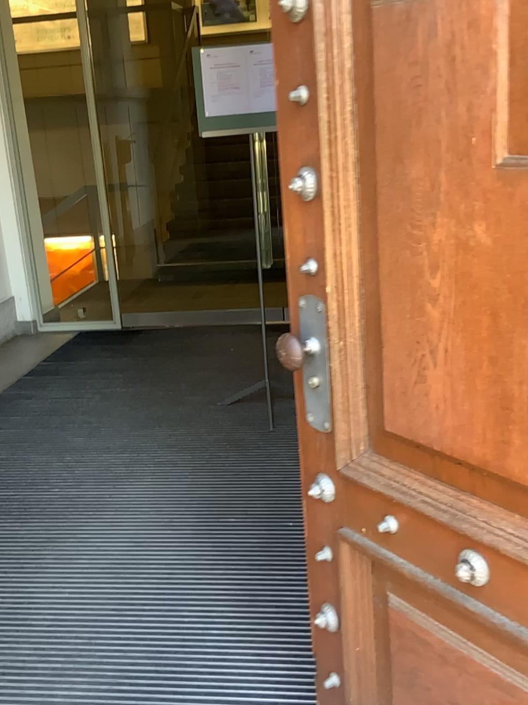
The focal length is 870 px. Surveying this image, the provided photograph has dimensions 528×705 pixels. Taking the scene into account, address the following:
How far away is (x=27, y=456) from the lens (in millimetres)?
4032

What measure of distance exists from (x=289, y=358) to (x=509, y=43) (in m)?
0.75

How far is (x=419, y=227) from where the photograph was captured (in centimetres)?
137

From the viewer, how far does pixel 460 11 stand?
3.97 ft

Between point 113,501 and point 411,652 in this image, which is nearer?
point 411,652

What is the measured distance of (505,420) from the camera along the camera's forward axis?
131 centimetres

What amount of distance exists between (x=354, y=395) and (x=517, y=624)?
0.48 meters

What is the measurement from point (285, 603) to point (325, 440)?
47.9 inches

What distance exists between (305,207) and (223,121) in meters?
2.71

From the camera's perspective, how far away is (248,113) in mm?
4168

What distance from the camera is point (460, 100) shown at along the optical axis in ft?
4.08

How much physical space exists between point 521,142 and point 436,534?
2.22 ft

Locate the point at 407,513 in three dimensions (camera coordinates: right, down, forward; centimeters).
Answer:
(25, 29, 155)

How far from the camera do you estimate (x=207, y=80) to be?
13.5 feet

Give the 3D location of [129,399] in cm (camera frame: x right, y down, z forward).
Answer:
(-73, 25, 468)

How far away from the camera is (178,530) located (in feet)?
10.7

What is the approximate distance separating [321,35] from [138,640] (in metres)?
1.85

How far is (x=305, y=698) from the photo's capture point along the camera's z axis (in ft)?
7.48

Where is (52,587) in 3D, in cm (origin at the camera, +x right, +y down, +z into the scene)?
(-72, 79, 290)
